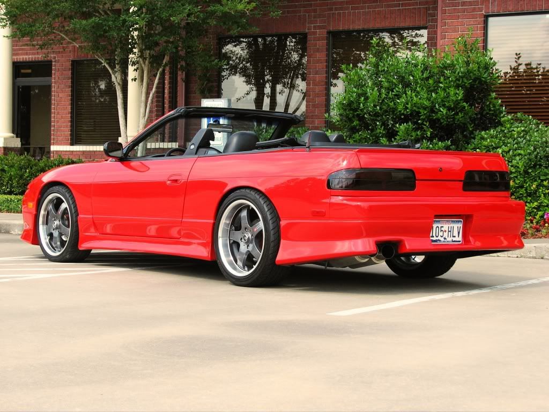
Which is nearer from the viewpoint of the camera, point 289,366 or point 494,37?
point 289,366

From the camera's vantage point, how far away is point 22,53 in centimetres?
2117

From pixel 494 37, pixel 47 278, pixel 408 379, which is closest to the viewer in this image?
pixel 408 379

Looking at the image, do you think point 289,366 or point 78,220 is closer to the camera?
point 289,366

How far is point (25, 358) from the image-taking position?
4.68 meters

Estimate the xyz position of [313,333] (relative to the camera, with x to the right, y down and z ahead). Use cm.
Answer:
(22, 73, 538)

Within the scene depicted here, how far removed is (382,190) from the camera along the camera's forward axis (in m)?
6.82

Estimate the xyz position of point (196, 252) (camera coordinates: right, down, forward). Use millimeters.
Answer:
(-647, 389, 7746)

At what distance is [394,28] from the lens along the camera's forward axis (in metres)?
16.9

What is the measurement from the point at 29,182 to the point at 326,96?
5816 mm

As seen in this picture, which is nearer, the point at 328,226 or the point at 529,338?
the point at 529,338

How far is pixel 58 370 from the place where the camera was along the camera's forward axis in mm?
4422

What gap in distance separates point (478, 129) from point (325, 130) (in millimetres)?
3054

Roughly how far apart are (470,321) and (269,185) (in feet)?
6.50

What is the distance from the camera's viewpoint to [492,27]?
610 inches

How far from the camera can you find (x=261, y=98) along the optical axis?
18062 mm

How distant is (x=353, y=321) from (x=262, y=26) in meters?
12.6

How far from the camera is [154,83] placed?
706 inches

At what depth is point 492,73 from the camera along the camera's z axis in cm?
1331

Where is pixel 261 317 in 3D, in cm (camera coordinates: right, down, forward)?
(-8, 71, 593)

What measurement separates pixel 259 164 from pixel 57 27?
1071 cm

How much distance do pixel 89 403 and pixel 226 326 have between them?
1823 millimetres

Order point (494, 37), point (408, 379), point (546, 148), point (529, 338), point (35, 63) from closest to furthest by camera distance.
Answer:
1. point (408, 379)
2. point (529, 338)
3. point (546, 148)
4. point (494, 37)
5. point (35, 63)
